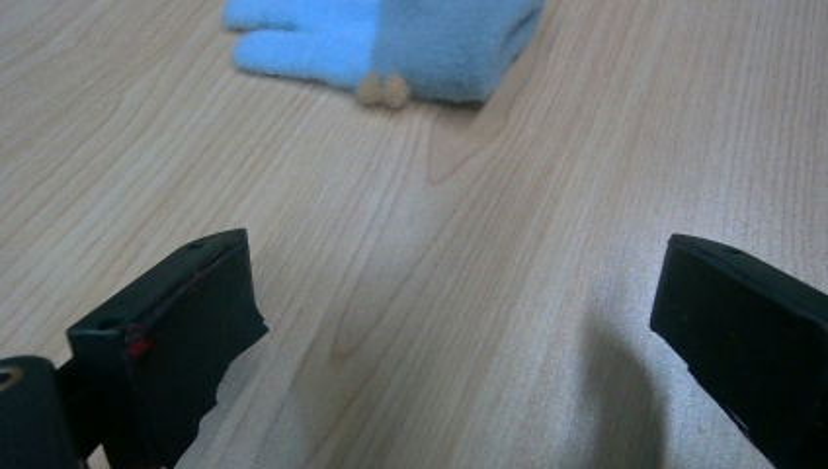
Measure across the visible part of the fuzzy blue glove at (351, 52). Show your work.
Physical span ≈ 10.8 cm
Edge pixels: (235, 52), (520, 52)
Span in pixels = 520 - 235 = 285 px
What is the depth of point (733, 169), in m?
0.12
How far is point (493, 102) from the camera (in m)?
0.15
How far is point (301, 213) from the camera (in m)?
0.13
